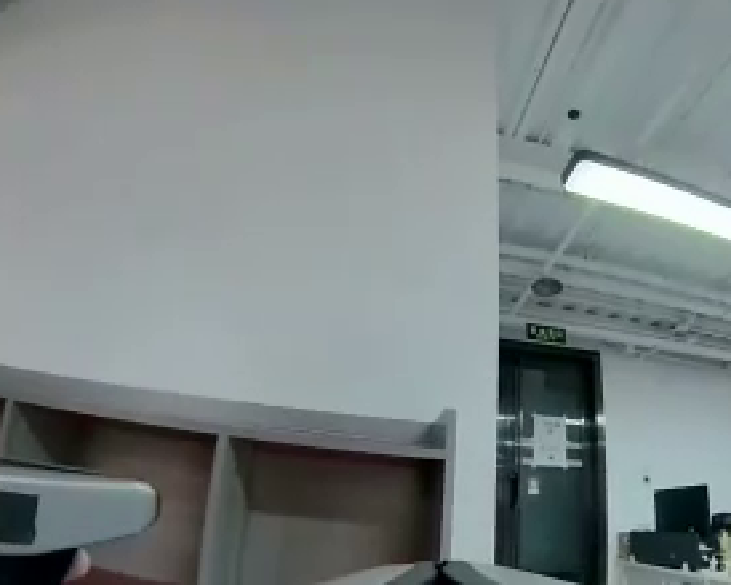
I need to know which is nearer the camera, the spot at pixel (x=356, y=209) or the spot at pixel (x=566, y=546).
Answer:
That's the spot at pixel (x=356, y=209).
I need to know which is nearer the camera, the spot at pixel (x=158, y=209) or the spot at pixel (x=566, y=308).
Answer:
That's the spot at pixel (x=158, y=209).
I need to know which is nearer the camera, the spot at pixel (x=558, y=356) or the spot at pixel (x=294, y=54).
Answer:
That's the spot at pixel (x=294, y=54).
